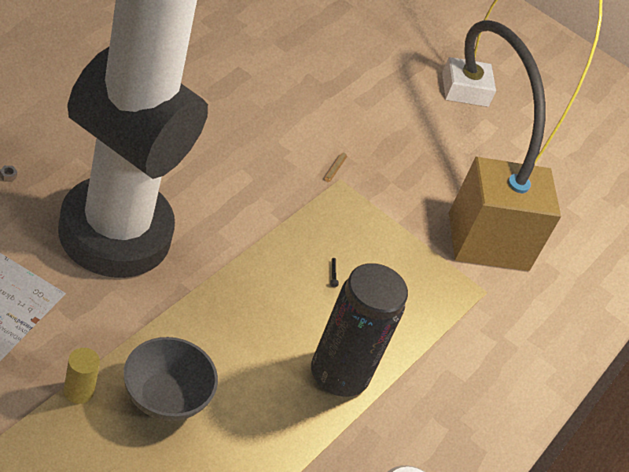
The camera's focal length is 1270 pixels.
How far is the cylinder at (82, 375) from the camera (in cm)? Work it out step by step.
Physical size ≈ 2.8 cm
Edge pixels: (66, 373), (96, 378)
Size in the image = √((96 - 66)² + (378 - 373)²) = 30 px
Depth = focal length × physical size / size in the image = 1270 × 2.8 / 30 = 118.5 cm
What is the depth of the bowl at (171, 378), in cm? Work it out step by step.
Physical size ≈ 8.8 cm
Edge pixels: (124, 378), (217, 378)
Size in the image = 217 - 124 = 93 px
Depth = focal length × physical size / size in the image = 1270 × 8.8 / 93 = 120.2 cm
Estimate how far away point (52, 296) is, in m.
1.272
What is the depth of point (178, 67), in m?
1.137
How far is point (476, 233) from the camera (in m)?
1.399
